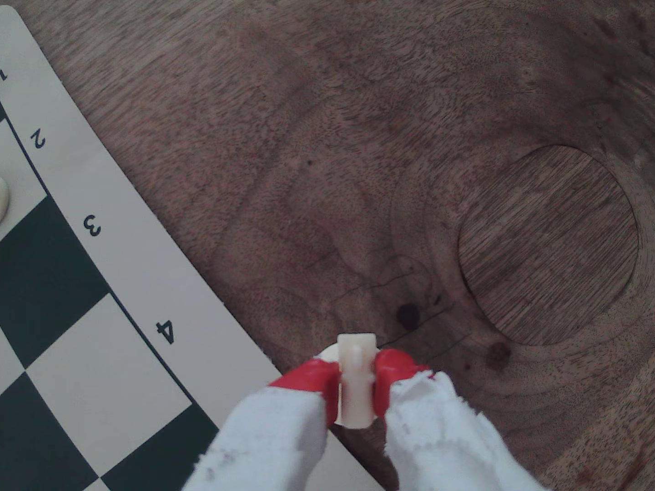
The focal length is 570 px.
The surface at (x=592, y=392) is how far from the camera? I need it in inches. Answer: Roughly 5.5 inches.
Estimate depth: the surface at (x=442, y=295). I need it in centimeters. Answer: Roughly 14.4 centimeters.
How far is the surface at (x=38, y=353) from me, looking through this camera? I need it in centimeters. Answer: Roughly 13.6 centimeters.
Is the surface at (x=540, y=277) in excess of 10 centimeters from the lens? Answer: Yes.
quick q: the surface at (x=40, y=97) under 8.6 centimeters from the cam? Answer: No.
